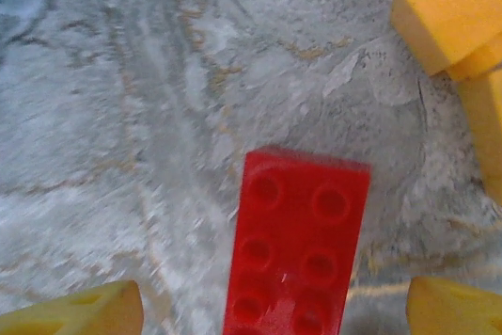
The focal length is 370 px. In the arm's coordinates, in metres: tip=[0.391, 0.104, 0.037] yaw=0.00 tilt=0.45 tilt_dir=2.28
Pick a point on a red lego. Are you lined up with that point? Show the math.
Red lego: at (296, 263)
Spot straight below the gripper: (278, 292)
Error right in the image ≈ 0.004 m
Error up in the image ≈ 0.008 m
Image right, in the arm's axes = (cos(yaw), sin(yaw)) = (cos(0.00), sin(0.00)) = (1.000, 0.000)
Image up, in the arm's axes = (-sin(yaw), cos(yaw)) = (0.000, 1.000)
Move = error right × image right + error up × image up = 0.004 × (1.000, 0.000) + 0.008 × (0.000, 1.000) = (0.004, 0.008) m
New position = tip + move = (0.391, 0.104) + (0.004, 0.008) = (0.395, 0.112) m
Distance to move = √(0.004² + 0.008²) = 0.009 m
Lined up (within 0.02 m)? 0.009 < 0.02, so yes
